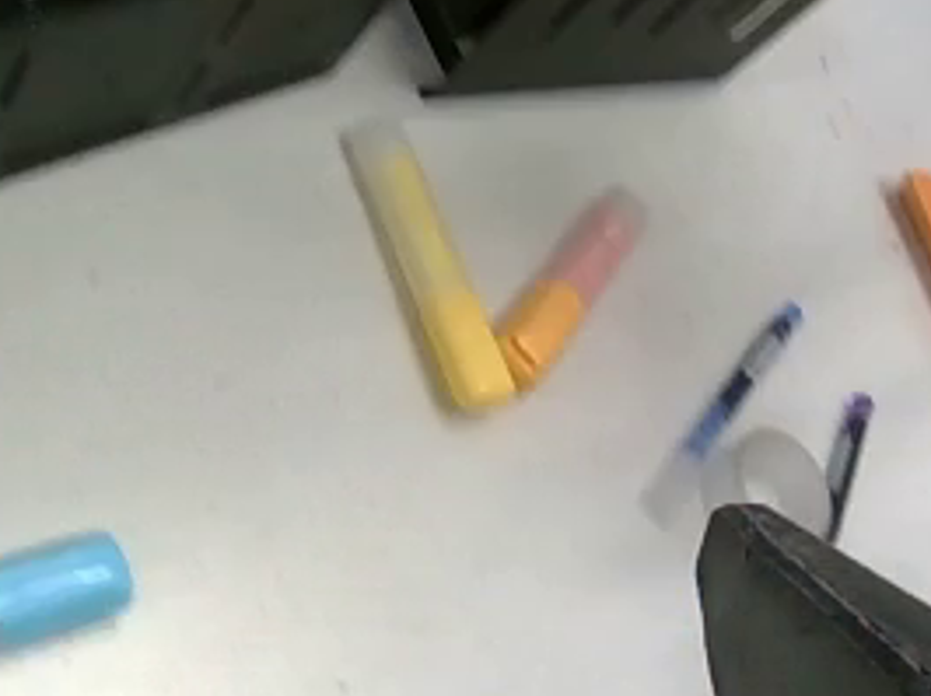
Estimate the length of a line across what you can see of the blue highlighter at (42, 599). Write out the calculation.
Real size ≈ 2.4 cm
Endpoints: (29, 552), (53, 636)
Size in the image = √((53 - 29)² + (636 - 552)²) = 87 px
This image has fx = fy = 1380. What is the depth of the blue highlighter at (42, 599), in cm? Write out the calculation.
Distance from the camera = focal length × real size / size in the image = 1380 × 2.4 / 87 = 38.1 cm
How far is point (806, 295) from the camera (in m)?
0.618
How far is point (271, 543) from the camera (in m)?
0.429
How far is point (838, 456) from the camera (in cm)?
57.7
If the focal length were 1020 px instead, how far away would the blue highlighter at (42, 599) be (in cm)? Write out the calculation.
Distance from the camera = focal length × real size / size in the image = 1020 × 2.4 / 87 = 28.1 cm
